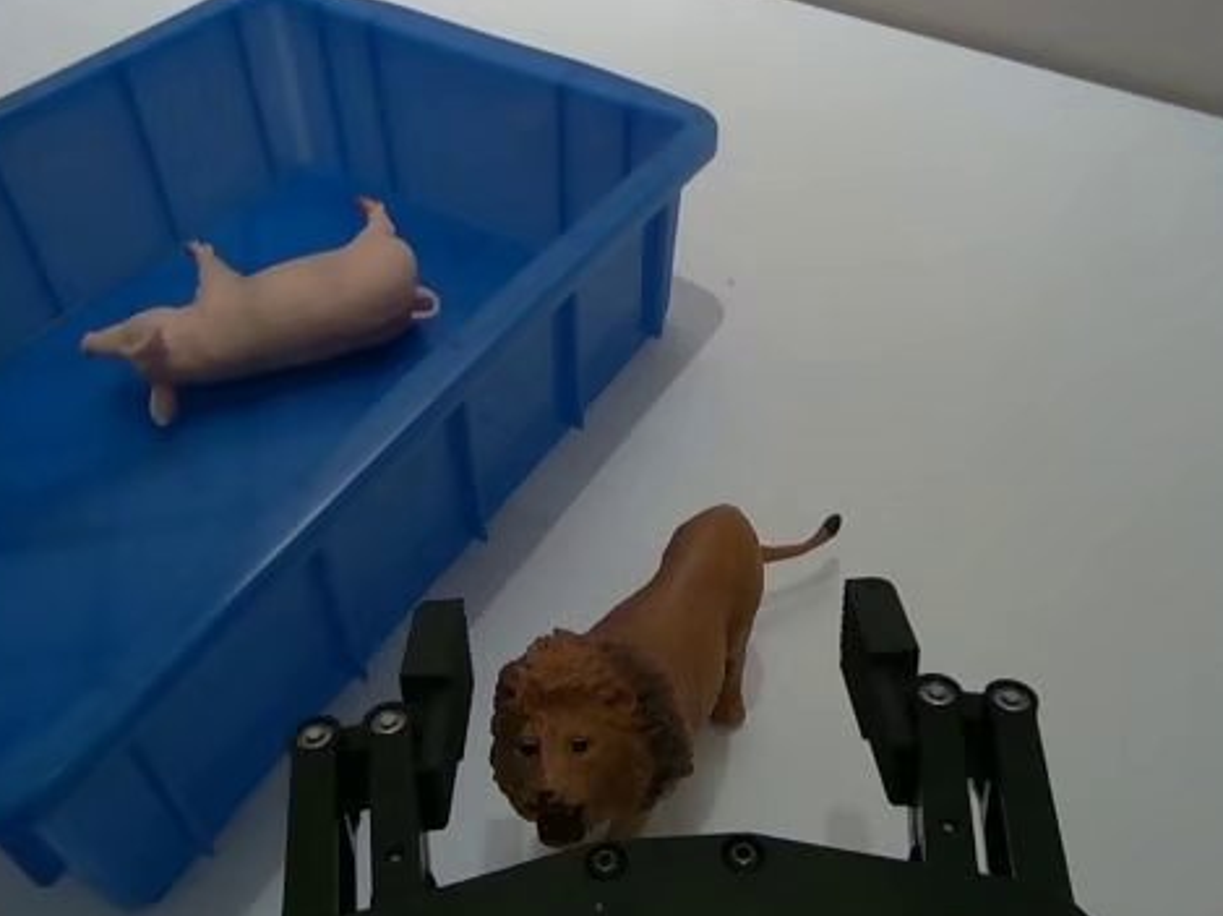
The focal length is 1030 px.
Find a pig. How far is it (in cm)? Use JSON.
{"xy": [295, 311], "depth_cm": 28.2}
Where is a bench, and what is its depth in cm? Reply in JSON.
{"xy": [1101, 335], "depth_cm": 33.4}
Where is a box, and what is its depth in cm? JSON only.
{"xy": [658, 137], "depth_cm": 29.2}
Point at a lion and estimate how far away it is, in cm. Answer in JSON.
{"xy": [632, 682], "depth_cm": 16.5}
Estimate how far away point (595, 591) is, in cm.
25.4
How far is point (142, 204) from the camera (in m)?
0.319
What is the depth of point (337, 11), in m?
0.324
